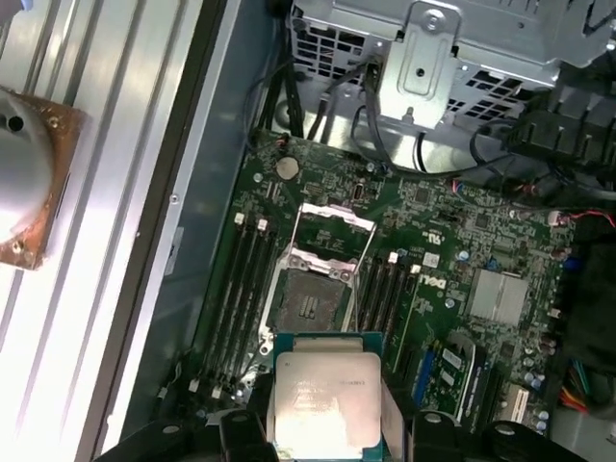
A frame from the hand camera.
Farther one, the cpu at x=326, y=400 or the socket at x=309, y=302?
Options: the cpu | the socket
the socket
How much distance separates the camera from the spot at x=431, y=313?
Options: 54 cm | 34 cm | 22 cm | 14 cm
34 cm
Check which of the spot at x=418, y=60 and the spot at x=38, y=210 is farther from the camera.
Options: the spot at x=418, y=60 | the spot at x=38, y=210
the spot at x=38, y=210
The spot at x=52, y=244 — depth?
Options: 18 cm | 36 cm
36 cm
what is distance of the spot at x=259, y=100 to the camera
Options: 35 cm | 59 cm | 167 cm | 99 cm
35 cm
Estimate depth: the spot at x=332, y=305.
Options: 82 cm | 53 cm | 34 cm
34 cm
